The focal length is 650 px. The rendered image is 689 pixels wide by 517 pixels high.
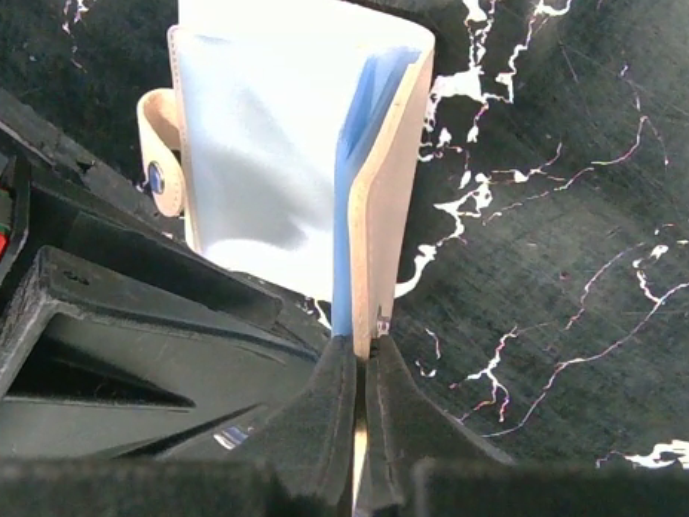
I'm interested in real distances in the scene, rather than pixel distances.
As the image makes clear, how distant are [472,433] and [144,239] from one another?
143 millimetres

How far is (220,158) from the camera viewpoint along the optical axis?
8.10 inches

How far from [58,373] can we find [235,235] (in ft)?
0.302

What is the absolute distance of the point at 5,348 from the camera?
4.80 inches

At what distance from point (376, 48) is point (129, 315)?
9.8 cm

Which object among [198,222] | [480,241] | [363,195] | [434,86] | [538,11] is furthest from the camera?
[198,222]

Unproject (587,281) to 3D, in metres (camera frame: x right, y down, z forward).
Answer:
(0.074, 0.007, 0.193)

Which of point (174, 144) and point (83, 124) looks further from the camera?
point (83, 124)

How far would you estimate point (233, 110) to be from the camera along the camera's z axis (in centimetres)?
19.5

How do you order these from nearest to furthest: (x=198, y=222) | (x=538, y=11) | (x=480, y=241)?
(x=538, y=11) < (x=480, y=241) < (x=198, y=222)

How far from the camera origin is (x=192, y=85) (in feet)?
0.640

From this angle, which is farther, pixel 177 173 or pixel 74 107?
pixel 74 107

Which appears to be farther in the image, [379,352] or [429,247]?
[429,247]

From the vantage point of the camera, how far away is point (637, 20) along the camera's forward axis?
0.151 m

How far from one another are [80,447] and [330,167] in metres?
0.101

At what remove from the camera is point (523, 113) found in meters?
0.174

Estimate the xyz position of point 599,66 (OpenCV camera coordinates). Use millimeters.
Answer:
(65, -49, 160)

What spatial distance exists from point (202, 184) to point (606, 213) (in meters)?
0.125

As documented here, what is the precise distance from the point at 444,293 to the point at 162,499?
0.188 meters

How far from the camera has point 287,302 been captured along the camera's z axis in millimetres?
243

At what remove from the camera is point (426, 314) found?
224 mm

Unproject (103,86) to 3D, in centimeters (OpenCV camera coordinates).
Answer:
(-8.4, -6.0, 22.8)

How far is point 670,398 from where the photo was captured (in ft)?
0.665
